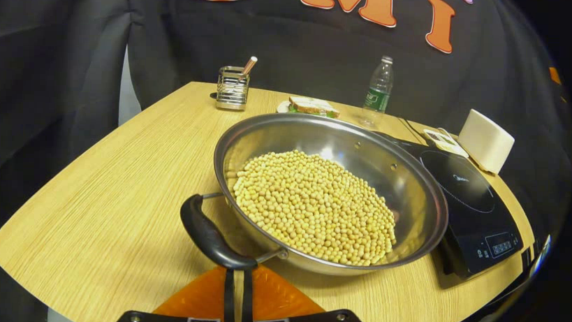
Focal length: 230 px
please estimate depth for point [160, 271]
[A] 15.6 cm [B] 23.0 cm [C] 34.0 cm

[A]

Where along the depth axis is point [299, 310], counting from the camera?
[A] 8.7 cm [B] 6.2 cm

[A]

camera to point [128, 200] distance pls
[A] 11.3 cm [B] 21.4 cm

[B]

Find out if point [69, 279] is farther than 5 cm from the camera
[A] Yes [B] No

[A]

